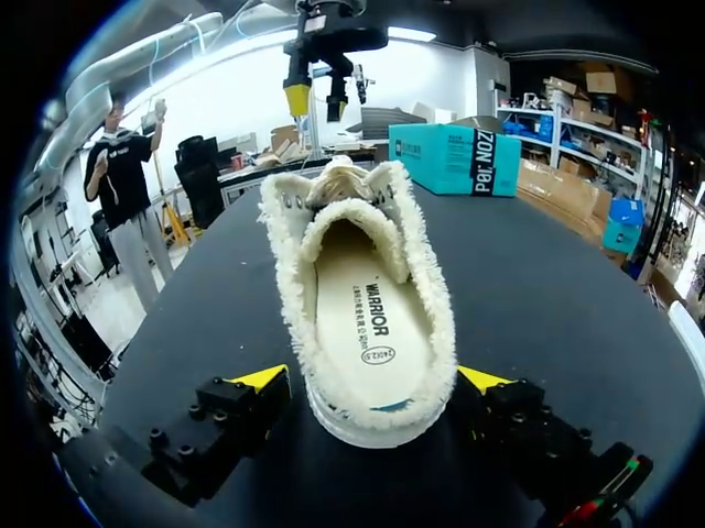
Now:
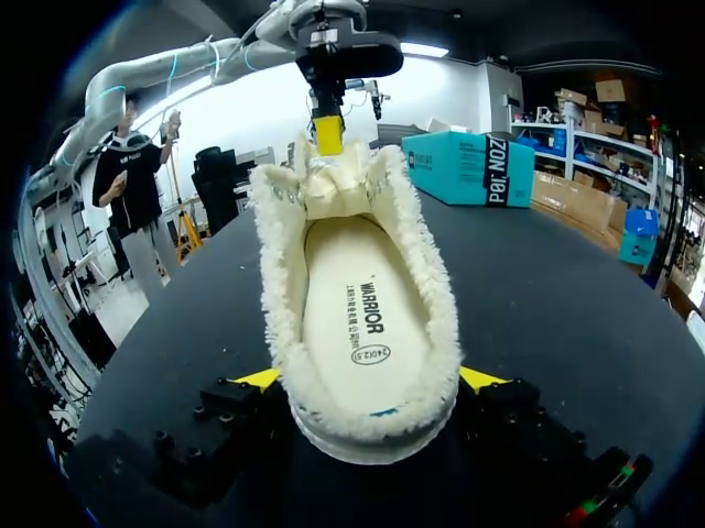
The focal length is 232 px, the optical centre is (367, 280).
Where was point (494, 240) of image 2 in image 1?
[480, 231]
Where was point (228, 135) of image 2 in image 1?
[210, 123]
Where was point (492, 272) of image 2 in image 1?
[479, 264]
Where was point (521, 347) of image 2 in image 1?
[505, 334]
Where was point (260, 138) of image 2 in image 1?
[242, 124]
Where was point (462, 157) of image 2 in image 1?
[450, 149]
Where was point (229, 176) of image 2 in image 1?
[212, 164]
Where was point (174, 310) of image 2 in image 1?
[177, 311]
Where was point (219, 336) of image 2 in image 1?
[229, 334]
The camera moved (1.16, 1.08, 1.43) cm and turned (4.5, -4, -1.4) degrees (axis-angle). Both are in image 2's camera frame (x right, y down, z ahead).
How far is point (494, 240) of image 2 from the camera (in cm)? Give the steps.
Match in image 1: (480, 231)
Lens distortion: too large to triangulate
Depth ≈ 26.4 cm
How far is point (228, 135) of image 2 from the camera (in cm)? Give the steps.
Match in image 1: (210, 123)
Lens distortion: too large to triangulate
Depth ≈ 241.2 cm
